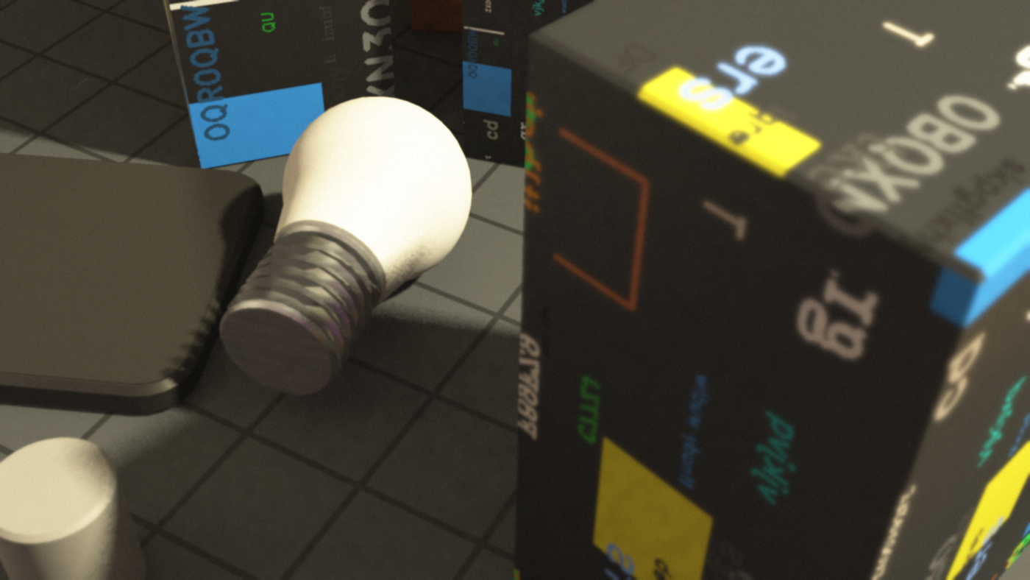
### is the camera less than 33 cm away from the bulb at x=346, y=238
yes

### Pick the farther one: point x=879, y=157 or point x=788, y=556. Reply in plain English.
Point x=788, y=556 is the farther one.

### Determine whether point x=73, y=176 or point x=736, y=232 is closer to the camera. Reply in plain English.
I'd say point x=736, y=232.

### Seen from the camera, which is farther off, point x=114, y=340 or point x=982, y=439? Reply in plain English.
I think point x=114, y=340.

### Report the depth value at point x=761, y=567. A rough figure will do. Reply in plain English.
About 17 cm from the camera.

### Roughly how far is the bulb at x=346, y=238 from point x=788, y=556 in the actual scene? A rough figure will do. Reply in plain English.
About 12 cm apart.

